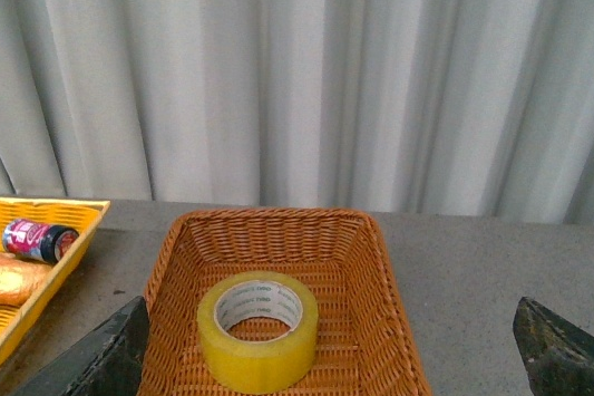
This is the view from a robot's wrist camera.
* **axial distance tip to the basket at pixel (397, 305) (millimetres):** 231
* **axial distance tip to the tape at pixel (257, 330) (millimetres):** 256
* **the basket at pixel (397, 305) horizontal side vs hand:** right
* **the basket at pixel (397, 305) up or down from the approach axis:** down
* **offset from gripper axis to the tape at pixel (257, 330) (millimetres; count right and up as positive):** -37, -267
